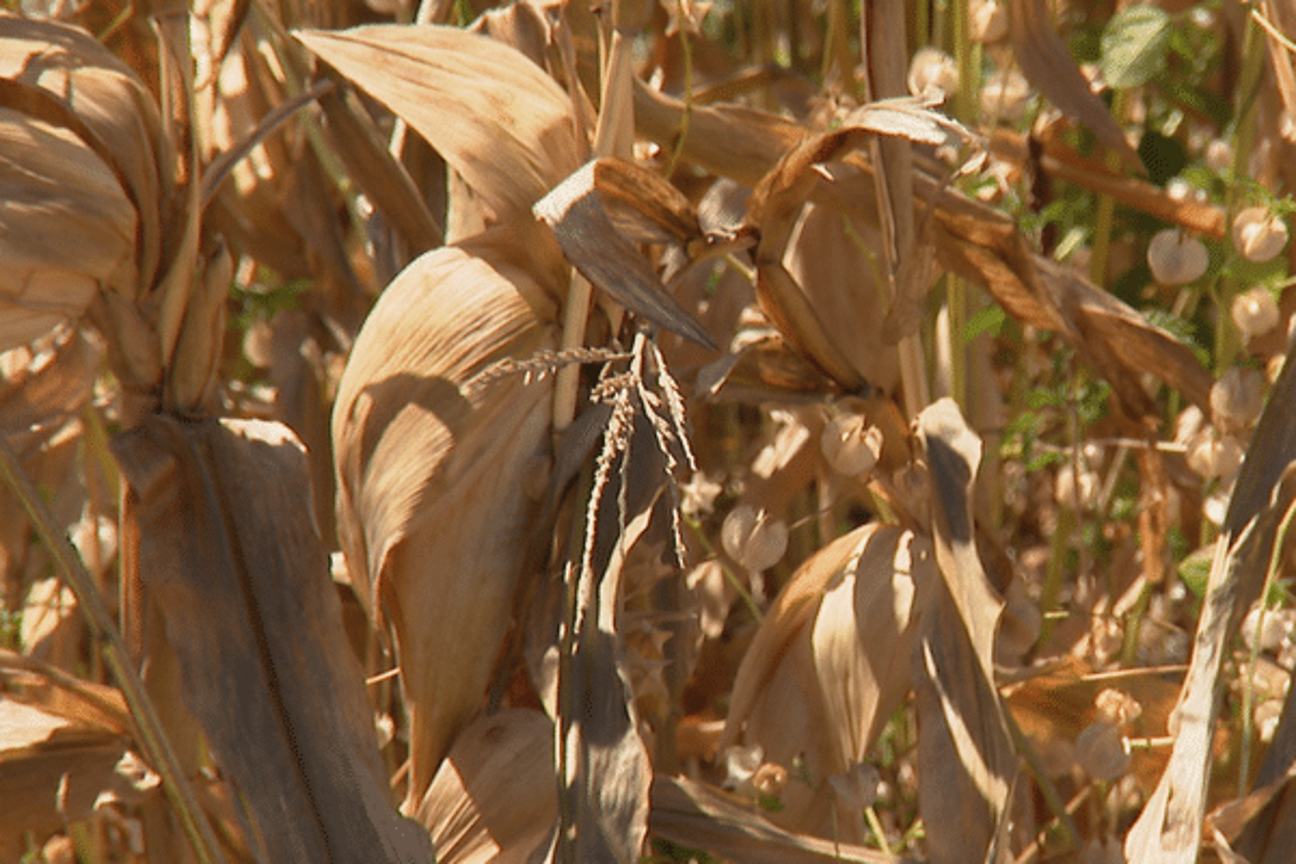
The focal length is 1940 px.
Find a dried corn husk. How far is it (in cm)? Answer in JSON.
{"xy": [446, 465], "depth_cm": 77.4}
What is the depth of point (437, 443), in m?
0.775
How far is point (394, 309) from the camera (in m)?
0.787
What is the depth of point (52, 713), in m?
0.834
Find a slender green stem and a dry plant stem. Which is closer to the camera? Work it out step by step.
Slender green stem: pixel (1234, 193), depth ≈ 88.1 cm
Dry plant stem: pixel (579, 281), depth ≈ 78.7 cm
Comparison: 78.7 < 88.1
Closer to the camera: dry plant stem
